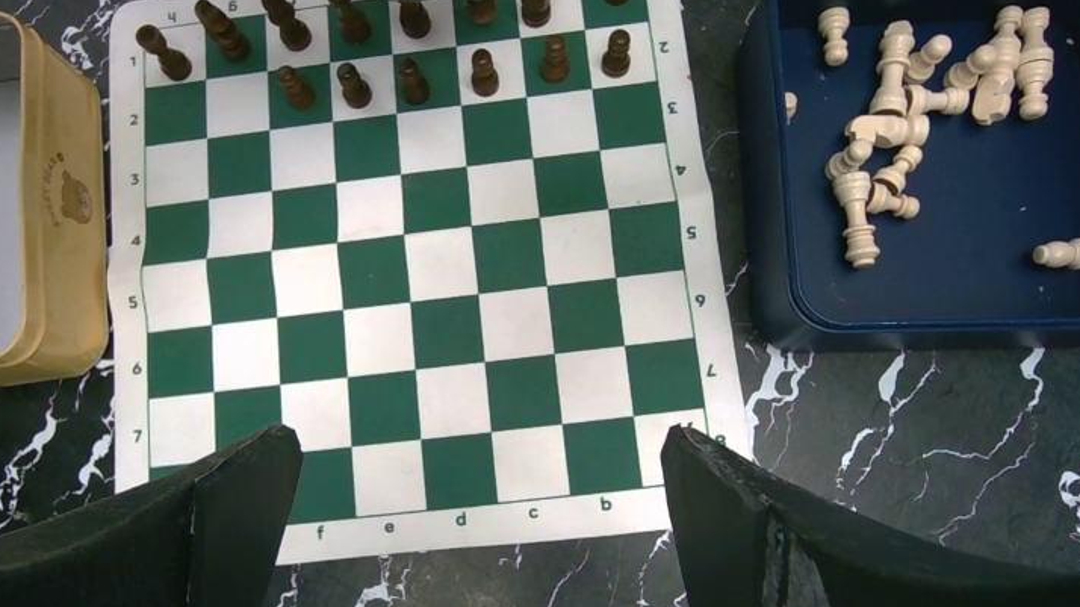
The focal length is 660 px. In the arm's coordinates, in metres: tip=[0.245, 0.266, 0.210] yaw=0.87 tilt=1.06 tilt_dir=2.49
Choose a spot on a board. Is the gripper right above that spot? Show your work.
Board: at (418, 280)
Spot straight below the gripper: (524, 466)
Offset right in the picture ≈ -0.056 m
Offset up in the picture ≈ 0.099 m
Picture right, in the arm's axes = (cos(yaw), sin(yaw)) = (cos(0.87), sin(0.87)) = (0.645, 0.764)
Picture up, in the arm's axes = (-sin(yaw), cos(yaw)) = (-0.764, 0.645)
Move = offset right * picture right + offset up * picture up = -0.056 * (0.645, 0.764) + 0.099 * (-0.764, 0.645) = (-0.112, 0.021) m
Goal = tip + move = (0.245, 0.266) + (-0.112, 0.021) = (0.133, 0.287) m
Length of the move = sqrt((-0.112)^2 + 0.021^2) = 0.114 m
Lined up (within 0.02 m)? 0.114 >= 0.02, so no
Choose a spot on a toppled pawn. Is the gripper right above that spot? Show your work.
Toppled pawn: at (227, 35)
Spot straight below the gripper: (524, 466)
Offset right in the picture ≈ -0.162 m
Offset up in the picture ≈ 0.239 m
Picture right, in the arm's axes = (cos(yaw), sin(yaw)) = (cos(0.87), sin(0.87)) = (0.645, 0.764)
Picture up, in the arm's axes = (-sin(yaw), cos(yaw)) = (-0.764, 0.645)
Move = offset right * picture right + offset up * picture up = -0.162 * (0.645, 0.764) + 0.239 * (-0.764, 0.645) = (-0.287, 0.030) m
Goal = tip + move = (0.245, 0.266) + (-0.287, 0.030) = (-0.042, 0.296) m
Length of the move = sqrt((-0.287)^2 + 0.030^2) = 0.289 m
Lined up (within 0.02 m)? 0.289 >= 0.02, so no
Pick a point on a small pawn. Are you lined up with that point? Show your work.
Small pawn: at (935, 50)
Spot straight below the gripper: (524, 466)
Offset right in the picture ≈ 0.215 m
Offset up in the picture ≈ 0.207 m
Picture right, in the arm's axes = (cos(yaw), sin(yaw)) = (cos(0.87), sin(0.87)) = (0.645, 0.764)
Picture up, in the arm's axes = (-sin(yaw), cos(yaw)) = (-0.764, 0.645)
Move = offset right * picture right + offset up * picture up = 0.215 * (0.645, 0.764) + 0.207 * (-0.764, 0.645) = (-0.019, 0.298) m
Goal = tip + move = (0.245, 0.266) + (-0.019, 0.298) = (0.226, 0.564) m
Length of the move = sqrt((-0.019)^2 + 0.298^2) = 0.299 m
Lined up (within 0.02 m)? 0.299 >= 0.02, so no
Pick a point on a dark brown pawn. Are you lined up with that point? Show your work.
Dark brown pawn: at (173, 62)
Spot straight below the gripper: (524, 466)
Offset right in the picture ≈ -0.196 m
Offset up in the picture ≈ 0.228 m
Picture right, in the arm's axes = (cos(yaw), sin(yaw)) = (cos(0.87), sin(0.87)) = (0.645, 0.764)
Picture up, in the arm's axes = (-sin(yaw), cos(yaw)) = (-0.764, 0.645)
Move = offset right * picture right + offset up * picture up = -0.196 * (0.645, 0.764) + 0.228 * (-0.764, 0.645) = (-0.301, -0.003) m
Goal = tip + move = (0.245, 0.266) + (-0.301, -0.003) = (-0.056, 0.263) m
Length of the move = sqrt((-0.301)^2 + (-0.003)^2) = 0.301 m
Lined up (within 0.02 m)? 0.301 >= 0.02, so no
